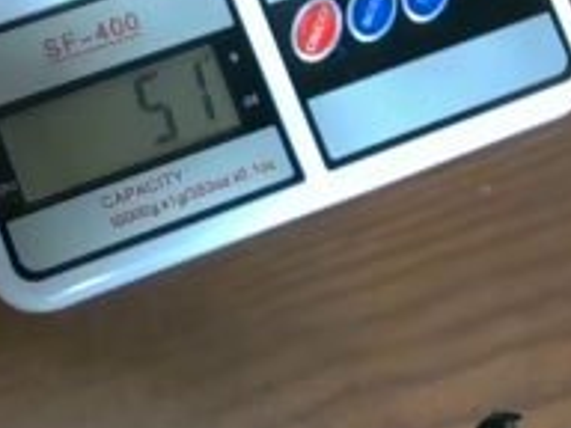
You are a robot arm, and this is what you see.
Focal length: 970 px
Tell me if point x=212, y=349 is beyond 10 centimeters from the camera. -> Yes.
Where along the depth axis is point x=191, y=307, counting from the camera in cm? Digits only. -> 22.5
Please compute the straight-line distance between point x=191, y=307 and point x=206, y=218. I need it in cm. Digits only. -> 2.3
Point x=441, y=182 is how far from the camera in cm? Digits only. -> 24.7
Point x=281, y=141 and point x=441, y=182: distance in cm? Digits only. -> 4.6
